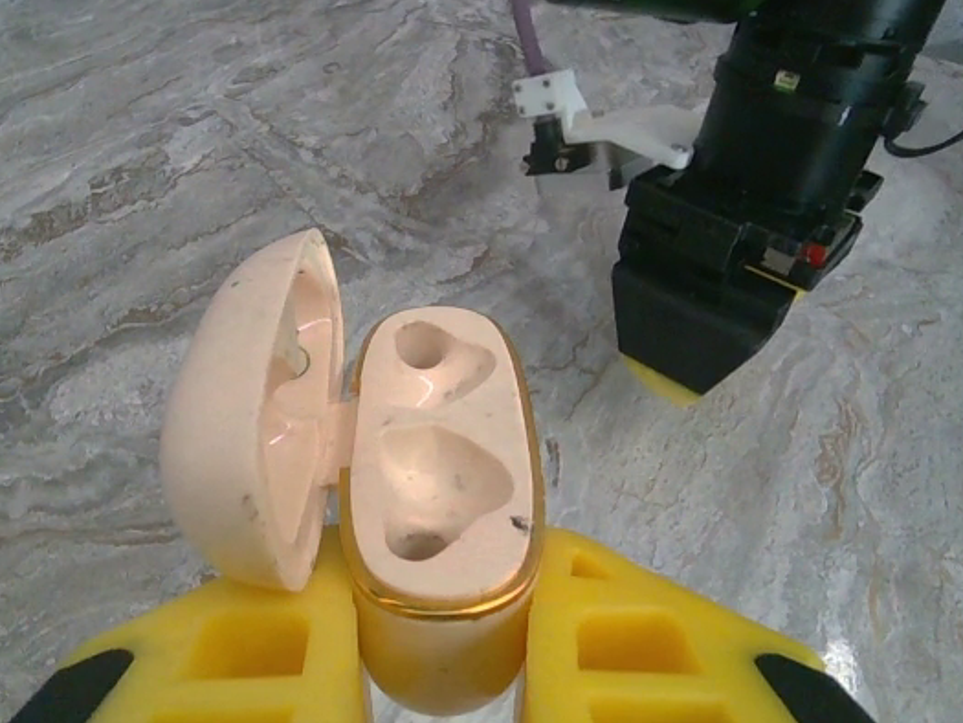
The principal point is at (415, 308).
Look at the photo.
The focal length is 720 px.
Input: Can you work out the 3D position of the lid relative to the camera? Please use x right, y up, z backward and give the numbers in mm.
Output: (-16, -12, -66)
